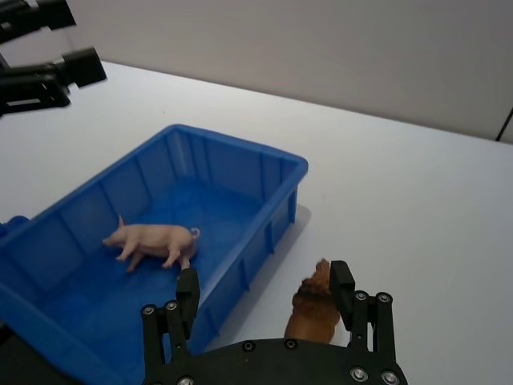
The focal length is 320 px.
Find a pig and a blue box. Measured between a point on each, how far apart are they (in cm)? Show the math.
Pig: pixel (171, 242), depth ≈ 29.2 cm
Blue box: pixel (70, 300), depth ≈ 28.5 cm
Offset across the image ≈ 10.5 cm
Depth offset = 29.2 − 28.5 = 0.7 cm
Total distance = √(offset across the image² + depth offset²) = √(10.5² + 0.7²) = 10.5 cm
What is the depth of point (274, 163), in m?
0.33
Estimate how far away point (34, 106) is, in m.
0.17
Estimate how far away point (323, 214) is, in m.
0.35
